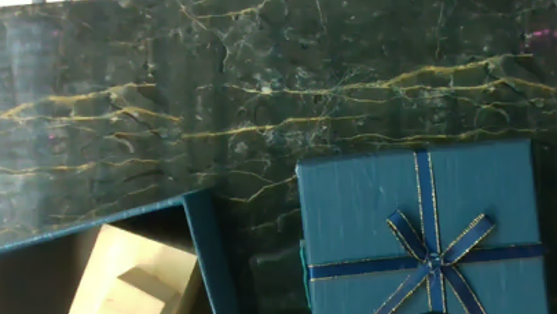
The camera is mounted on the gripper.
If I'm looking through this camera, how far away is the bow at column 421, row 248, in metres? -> It's roughly 0.381 metres from the lens.
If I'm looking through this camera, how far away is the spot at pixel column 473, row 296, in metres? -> It's roughly 0.380 metres from the lens.
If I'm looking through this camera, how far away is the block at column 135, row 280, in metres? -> It's roughly 0.352 metres from the lens.
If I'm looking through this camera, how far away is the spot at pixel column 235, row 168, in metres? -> It's roughly 0.425 metres from the lens.
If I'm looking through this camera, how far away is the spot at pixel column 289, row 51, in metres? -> It's roughly 0.421 metres from the lens.
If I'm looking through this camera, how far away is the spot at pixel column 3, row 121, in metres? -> It's roughly 0.437 metres from the lens.
